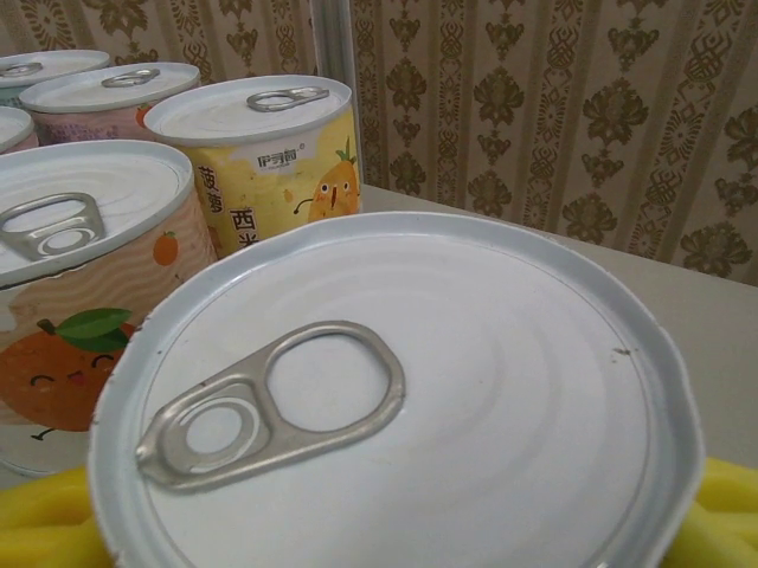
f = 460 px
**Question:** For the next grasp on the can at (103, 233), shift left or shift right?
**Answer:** Left

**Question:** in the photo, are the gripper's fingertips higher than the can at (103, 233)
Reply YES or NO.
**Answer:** NO

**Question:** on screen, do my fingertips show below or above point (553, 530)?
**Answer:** Above

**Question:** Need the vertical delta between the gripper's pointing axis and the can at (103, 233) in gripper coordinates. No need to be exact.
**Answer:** Up 4 cm

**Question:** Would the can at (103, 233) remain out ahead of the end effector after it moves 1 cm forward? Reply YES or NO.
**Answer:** YES

